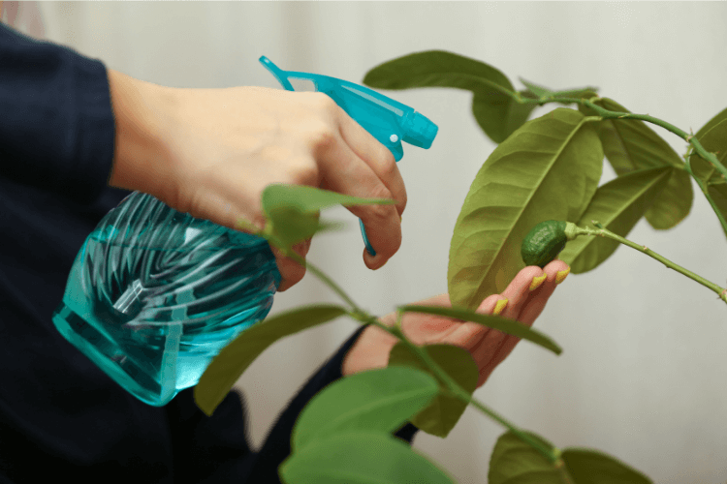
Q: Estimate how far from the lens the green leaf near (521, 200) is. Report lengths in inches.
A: approx. 11.9 inches
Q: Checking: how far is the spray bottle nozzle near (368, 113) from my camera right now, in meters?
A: approx. 0.318 meters
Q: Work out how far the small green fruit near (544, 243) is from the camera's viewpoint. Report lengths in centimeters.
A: approx. 28.2 centimeters
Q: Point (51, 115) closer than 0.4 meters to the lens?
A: yes
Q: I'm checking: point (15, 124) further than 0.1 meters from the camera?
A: yes
